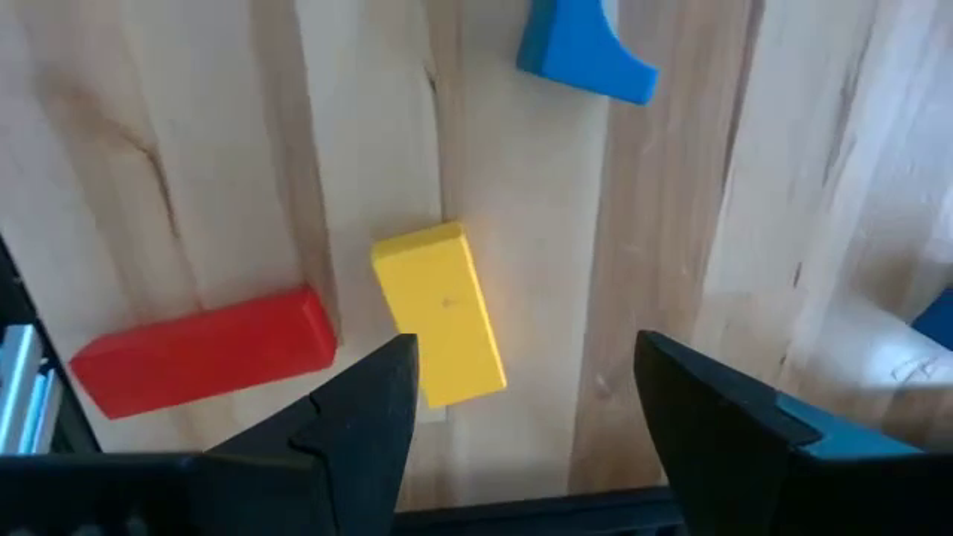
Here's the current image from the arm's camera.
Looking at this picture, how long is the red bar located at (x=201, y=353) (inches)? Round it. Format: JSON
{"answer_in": 3}
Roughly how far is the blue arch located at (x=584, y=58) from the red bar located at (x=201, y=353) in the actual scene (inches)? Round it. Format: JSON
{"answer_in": 6}
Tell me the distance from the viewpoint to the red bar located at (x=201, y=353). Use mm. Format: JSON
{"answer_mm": 156}
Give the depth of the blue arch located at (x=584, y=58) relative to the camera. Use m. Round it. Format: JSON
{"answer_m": 0.12}
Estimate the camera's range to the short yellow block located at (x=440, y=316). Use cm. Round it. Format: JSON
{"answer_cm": 16}
